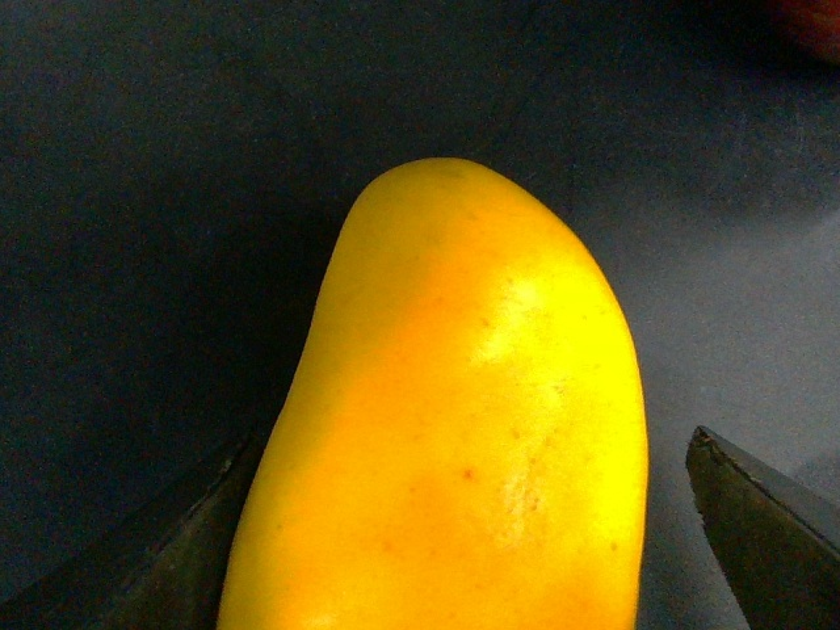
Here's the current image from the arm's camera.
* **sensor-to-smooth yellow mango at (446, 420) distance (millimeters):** 68
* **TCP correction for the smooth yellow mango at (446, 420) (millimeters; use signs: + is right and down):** [-4, -25]
